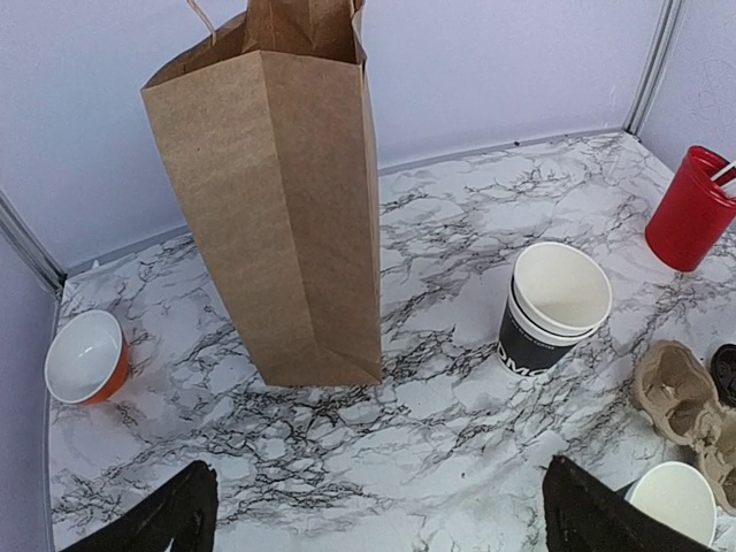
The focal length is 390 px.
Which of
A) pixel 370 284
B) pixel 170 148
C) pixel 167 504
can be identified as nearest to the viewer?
pixel 167 504

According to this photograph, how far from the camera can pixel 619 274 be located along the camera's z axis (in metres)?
0.451

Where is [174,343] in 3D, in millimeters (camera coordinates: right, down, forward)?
(-236, 70, 412)

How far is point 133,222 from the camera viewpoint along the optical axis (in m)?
0.513

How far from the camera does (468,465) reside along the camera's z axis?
1.067 ft

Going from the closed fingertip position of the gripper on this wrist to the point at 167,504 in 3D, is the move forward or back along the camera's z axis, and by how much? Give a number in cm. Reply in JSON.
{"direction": "back", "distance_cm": 2.4}

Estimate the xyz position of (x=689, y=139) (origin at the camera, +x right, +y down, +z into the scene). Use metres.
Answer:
(0.658, -0.301, 0.590)

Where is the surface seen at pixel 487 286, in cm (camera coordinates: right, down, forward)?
(13.2, 0.4, 44.6)

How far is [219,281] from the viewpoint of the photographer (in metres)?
0.242

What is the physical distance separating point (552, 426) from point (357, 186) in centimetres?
30.5

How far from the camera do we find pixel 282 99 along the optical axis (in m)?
0.170

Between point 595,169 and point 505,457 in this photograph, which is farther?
point 595,169

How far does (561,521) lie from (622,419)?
344 millimetres

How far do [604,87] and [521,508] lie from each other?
0.754 meters

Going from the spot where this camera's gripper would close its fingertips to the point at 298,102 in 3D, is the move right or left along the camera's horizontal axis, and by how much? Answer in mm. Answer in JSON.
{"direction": "left", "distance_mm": 37}

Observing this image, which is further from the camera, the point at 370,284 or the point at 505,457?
the point at 505,457

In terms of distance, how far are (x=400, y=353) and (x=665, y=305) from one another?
36.1cm

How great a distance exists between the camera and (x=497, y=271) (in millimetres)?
460

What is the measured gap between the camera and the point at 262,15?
0.906ft

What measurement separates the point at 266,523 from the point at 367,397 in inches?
6.22

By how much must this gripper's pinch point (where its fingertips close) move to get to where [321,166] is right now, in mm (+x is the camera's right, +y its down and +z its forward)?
(-28, -112, 97)

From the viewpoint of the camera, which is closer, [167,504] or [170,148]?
[167,504]

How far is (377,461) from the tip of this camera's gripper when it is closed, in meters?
0.263

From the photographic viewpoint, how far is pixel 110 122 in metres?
0.390

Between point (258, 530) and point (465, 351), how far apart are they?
27.2cm

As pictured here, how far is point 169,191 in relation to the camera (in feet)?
1.647

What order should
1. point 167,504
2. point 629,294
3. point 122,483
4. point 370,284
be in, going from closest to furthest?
point 167,504, point 370,284, point 122,483, point 629,294
